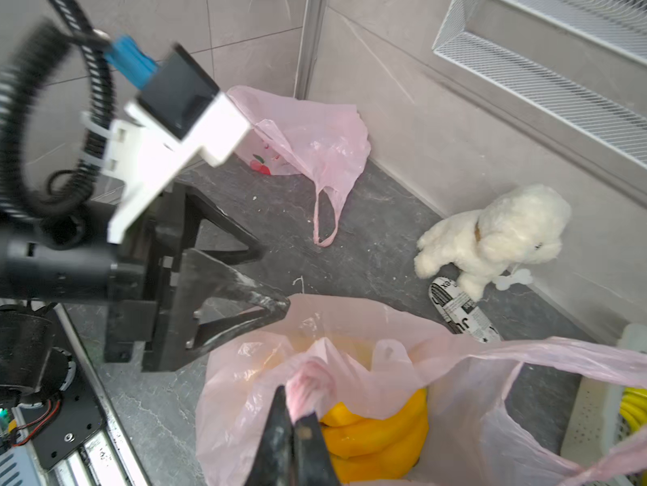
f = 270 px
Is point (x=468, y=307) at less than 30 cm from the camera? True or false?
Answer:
False
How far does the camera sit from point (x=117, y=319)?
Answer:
11.7 cm
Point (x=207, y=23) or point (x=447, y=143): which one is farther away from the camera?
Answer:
Point (x=447, y=143)
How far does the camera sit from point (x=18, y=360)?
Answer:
23.7 cm
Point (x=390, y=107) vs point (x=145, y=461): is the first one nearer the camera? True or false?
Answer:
False
